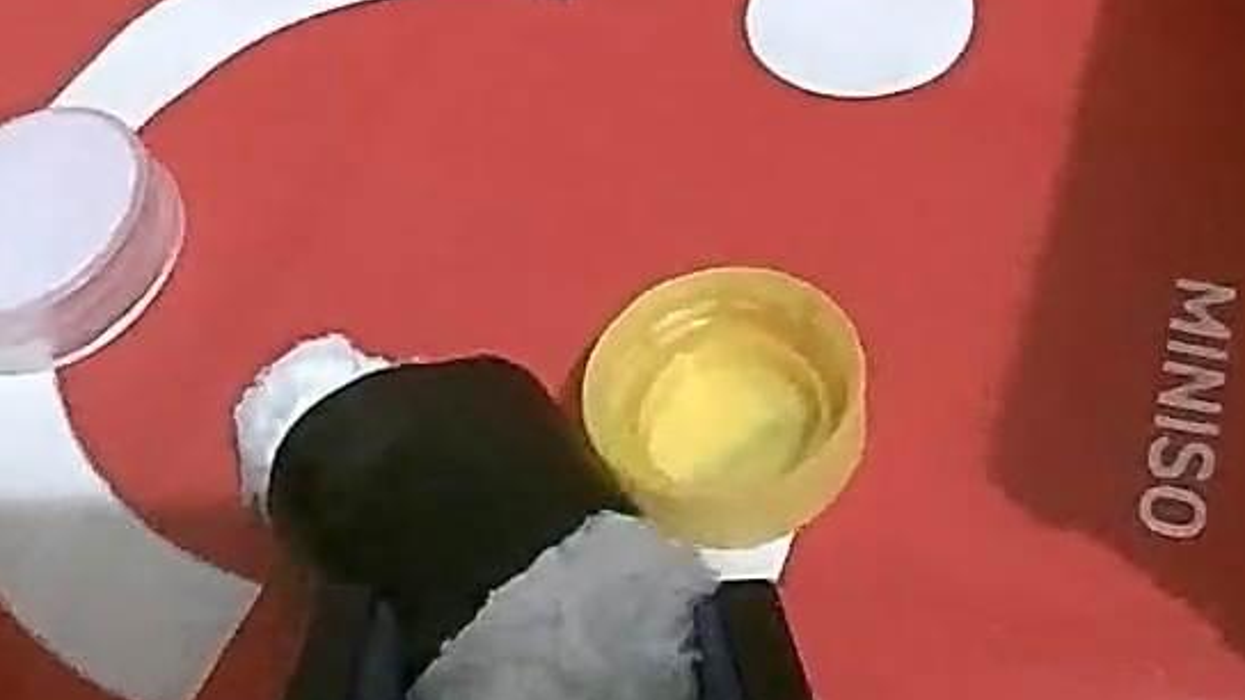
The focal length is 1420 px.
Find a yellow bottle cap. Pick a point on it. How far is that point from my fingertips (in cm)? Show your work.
Where the fingertips would meet: at (547, 657), depth ≈ 12.9 cm
Yellow bottle cap: at (719, 383), depth ≈ 15.6 cm
Ahead = object depth - fingertip depth = 15.6 - 12.9 = 2.7 cm
Right of the fingertips ≈ 1.9 cm
Down from the fingertips ≈ -2.4 cm
Total distance = √(ahead² + right² + down²) = √(2.7² + 1.9² + (-2.4)²) = 4.1 cm
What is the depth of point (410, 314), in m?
0.179
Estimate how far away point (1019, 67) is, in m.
0.183
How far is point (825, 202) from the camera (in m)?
0.178
